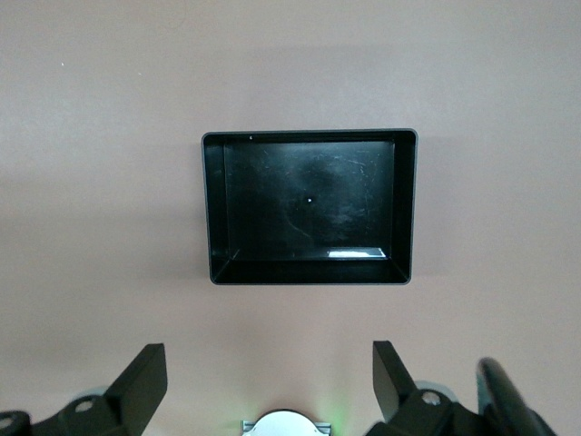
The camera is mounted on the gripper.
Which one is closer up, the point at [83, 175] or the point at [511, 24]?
Of the point at [83, 175] and the point at [511, 24], nearest the camera position is the point at [511, 24].
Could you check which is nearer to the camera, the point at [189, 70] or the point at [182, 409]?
Of the two, the point at [189, 70] and the point at [182, 409], the one nearest the camera is the point at [189, 70].
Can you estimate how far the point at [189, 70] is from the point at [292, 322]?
The segment joining the point at [292, 322] and the point at [189, 70] has a length of 49.6 cm.
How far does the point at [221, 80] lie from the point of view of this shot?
The distance from the camera to the point at [221, 80] is 60.7 cm.
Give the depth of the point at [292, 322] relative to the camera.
In camera coordinates, the point at [292, 322] has a depth of 67.9 cm.
